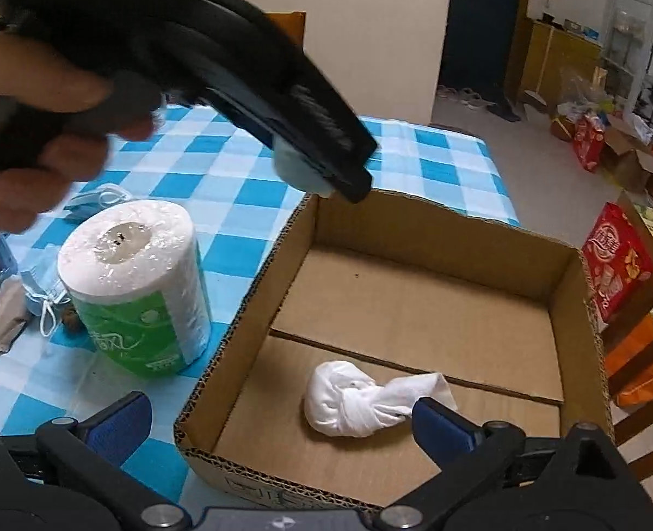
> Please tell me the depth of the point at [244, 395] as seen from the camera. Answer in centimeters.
Around 26.9 cm.
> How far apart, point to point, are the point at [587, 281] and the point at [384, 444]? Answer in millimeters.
Around 216 mm.
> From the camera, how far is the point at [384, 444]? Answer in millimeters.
Around 253 mm.
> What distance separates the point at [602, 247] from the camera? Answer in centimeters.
Around 150.6 cm.
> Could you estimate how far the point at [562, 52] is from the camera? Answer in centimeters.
Around 276.2 cm.
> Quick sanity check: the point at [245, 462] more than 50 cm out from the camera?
No.
